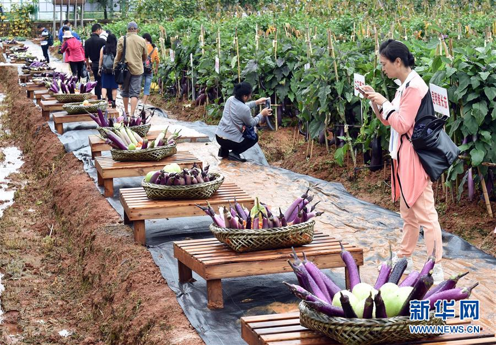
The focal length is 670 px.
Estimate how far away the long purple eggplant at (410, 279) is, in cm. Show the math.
Edges: (415, 270), (400, 287)
True span ≈ 10.1 cm
Span in pixels = √((415 - 400)² + (287 - 270)²) = 23 px
Distance = focal length × true span / span in pixels = 670 × 10.1 / 23 = 294.2 cm
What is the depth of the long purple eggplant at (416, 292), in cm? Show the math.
Edges: (430, 273), (401, 315)
True span ≈ 21.6 cm
Span in pixels = √((430 - 401)² + (315 - 273)²) = 51 px
Distance = focal length × true span / span in pixels = 670 × 21.6 / 51 = 283.8 cm
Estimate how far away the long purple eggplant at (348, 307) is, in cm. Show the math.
Edges: (339, 291), (351, 318)
True span ≈ 12.0 cm
Span in pixels = √((351 - 339)² + (318 - 291)²) = 30 px
Distance = focal length × true span / span in pixels = 670 × 12.0 / 30 = 268.0 cm
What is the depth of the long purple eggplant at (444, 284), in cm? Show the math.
Edges: (425, 295), (468, 273)
True span ≈ 21.1 cm
Span in pixels = √((468 - 425)² + (295 - 273)²) = 48 px
Distance = focal length × true span / span in pixels = 670 × 21.1 / 48 = 294.5 cm
